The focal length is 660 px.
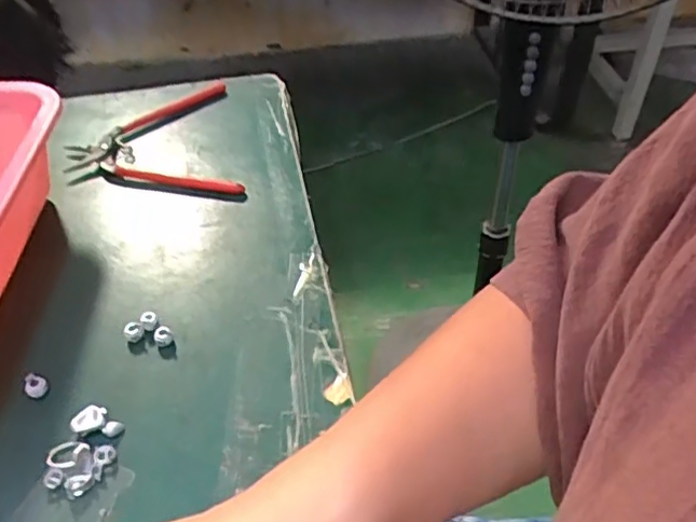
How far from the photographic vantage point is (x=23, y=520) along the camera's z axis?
30.5 centimetres

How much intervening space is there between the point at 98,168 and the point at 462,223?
1205 mm

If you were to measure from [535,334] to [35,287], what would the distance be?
309mm

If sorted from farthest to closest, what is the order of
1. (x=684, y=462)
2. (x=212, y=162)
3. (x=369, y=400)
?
(x=212, y=162) → (x=369, y=400) → (x=684, y=462)

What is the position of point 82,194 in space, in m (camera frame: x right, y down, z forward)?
(-0.192, -0.048, 0.479)

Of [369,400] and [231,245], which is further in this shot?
[231,245]

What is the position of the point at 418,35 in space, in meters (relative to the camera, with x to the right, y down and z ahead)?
(0.216, -0.697, 2.036)

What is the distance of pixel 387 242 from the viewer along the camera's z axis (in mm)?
1493

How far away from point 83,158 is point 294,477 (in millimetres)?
348

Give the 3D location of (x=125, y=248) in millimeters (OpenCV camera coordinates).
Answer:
(-147, -8, 439)

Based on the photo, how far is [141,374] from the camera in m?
0.369

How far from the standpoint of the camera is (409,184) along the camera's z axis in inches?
59.92

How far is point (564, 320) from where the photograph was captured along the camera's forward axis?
0.266 meters

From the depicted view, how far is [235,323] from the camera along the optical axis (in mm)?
387

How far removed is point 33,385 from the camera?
13.95 inches

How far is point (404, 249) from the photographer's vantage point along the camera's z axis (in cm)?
149.6

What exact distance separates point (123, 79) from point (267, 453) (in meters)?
1.846

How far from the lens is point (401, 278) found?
1461 mm

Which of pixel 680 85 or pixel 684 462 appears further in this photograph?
pixel 680 85

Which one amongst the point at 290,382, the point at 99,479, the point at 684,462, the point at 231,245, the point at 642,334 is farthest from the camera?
the point at 231,245

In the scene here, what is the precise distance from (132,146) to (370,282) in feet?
3.175

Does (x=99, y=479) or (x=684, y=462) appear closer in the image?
(x=684, y=462)

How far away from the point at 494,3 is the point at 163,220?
14.49 inches
